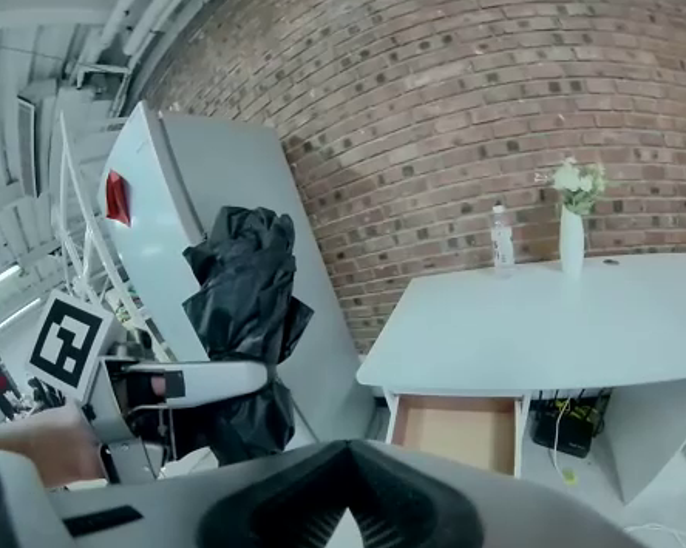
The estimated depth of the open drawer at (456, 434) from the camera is forty-five centimetres.
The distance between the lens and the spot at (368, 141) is eighty-two centimetres.
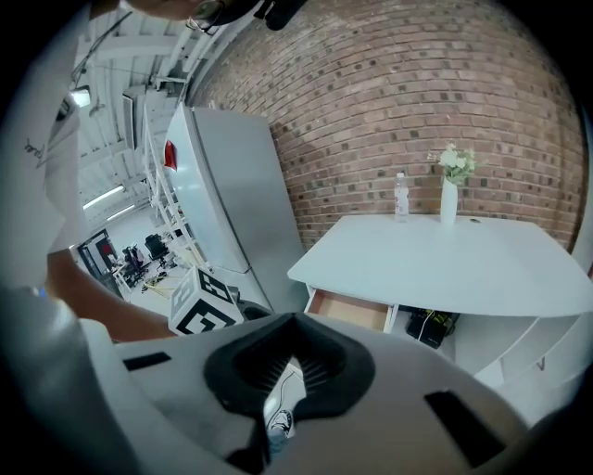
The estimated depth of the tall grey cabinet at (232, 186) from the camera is fifty-nine centimetres.
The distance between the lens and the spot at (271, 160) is seventy-nine centimetres.
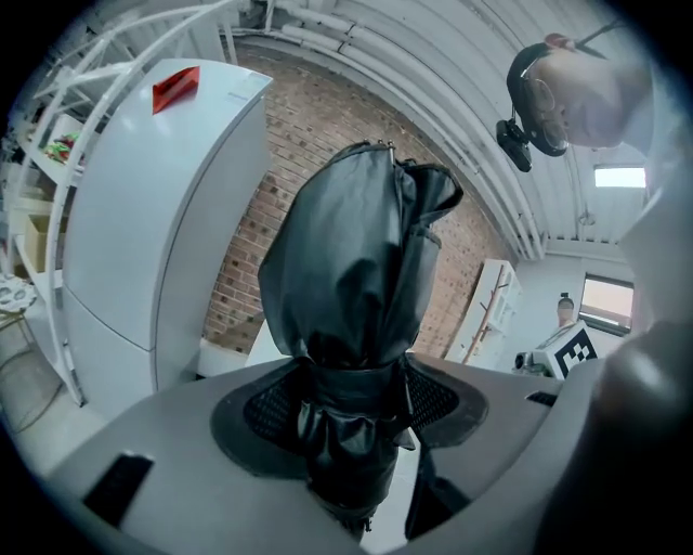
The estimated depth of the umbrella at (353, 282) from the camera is seven centimetres.
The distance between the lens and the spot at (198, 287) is fifty-four centimetres.
